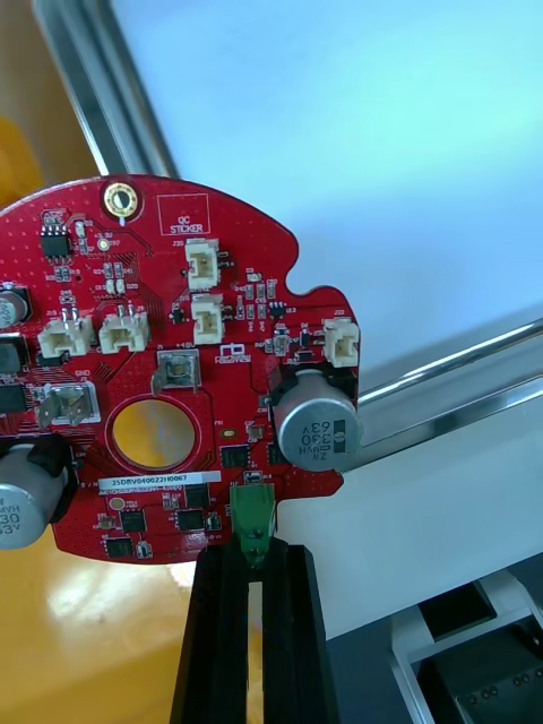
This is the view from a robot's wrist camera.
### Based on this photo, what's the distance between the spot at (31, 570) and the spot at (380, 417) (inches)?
8.2 in

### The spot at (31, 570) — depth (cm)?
24.4 cm

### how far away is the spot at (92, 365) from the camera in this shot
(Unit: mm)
101 mm

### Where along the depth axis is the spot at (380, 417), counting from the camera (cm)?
22.4 cm

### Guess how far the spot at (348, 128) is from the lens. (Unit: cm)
20.0 cm

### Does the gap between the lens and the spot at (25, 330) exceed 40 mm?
yes

